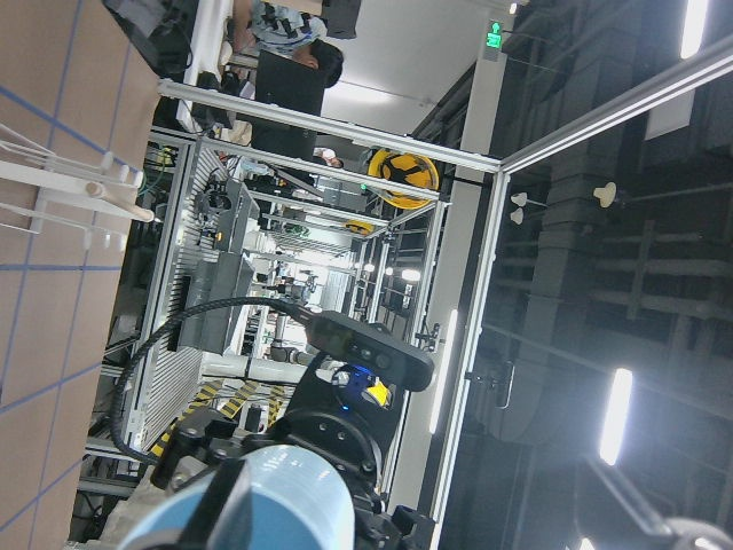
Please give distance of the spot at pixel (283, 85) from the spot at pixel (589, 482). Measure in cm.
248.8
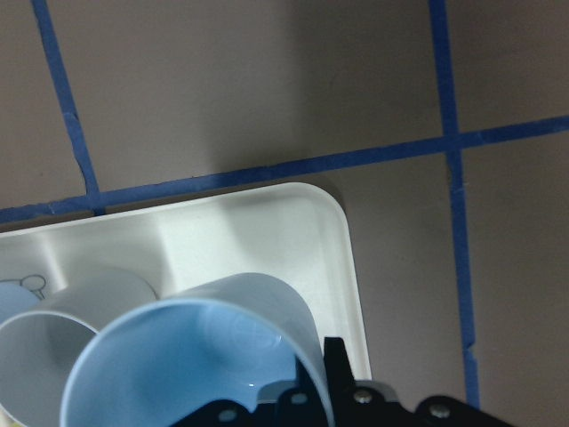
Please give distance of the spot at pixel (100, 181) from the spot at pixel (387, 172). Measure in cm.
19.2
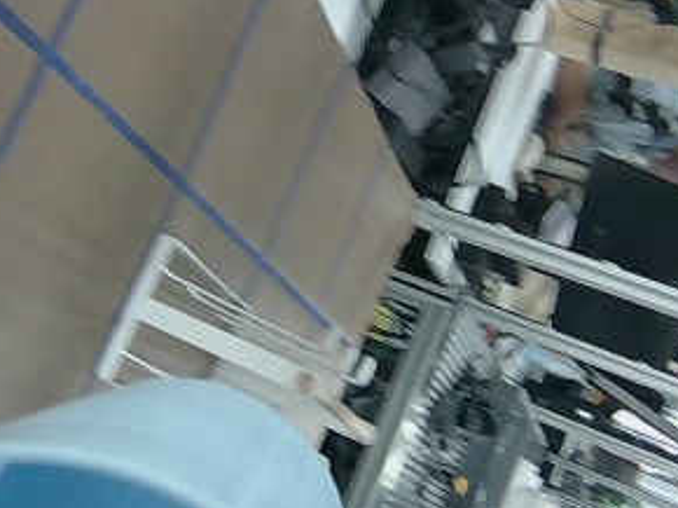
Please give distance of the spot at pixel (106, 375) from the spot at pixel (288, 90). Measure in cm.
33.7
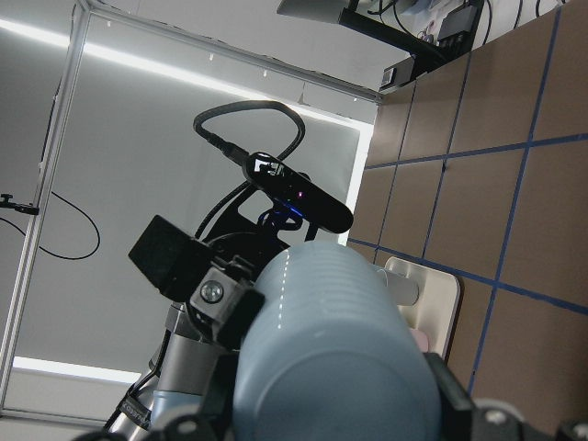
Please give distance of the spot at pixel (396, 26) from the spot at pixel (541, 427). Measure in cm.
110.6
